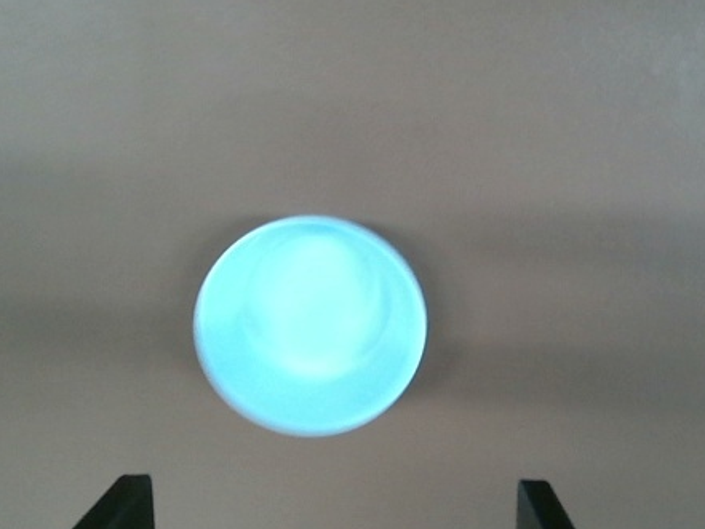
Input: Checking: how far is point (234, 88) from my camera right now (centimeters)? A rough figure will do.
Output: 34 centimeters.
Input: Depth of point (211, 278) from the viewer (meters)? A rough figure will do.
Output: 0.32 meters.
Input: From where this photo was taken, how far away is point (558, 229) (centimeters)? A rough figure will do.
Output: 35 centimeters.
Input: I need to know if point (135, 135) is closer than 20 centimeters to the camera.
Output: No.
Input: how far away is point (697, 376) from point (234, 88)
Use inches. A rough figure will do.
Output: 13 inches.
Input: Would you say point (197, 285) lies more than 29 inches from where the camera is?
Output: No.
